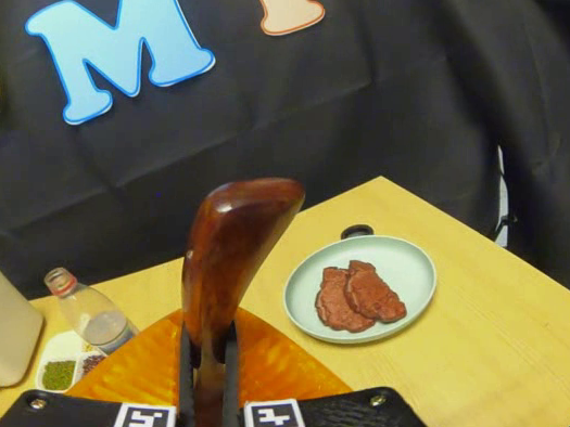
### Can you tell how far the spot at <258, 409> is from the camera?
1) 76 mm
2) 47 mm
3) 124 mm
1) 76 mm

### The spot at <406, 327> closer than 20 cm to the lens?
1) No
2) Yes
1) No

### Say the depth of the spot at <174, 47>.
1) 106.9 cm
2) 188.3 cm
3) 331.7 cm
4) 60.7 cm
4) 60.7 cm

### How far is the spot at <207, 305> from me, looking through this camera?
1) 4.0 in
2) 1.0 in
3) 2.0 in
1) 4.0 in

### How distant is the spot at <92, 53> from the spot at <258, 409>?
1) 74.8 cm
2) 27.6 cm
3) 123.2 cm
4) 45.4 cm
1) 74.8 cm

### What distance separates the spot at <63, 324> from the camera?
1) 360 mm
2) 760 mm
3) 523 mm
3) 523 mm

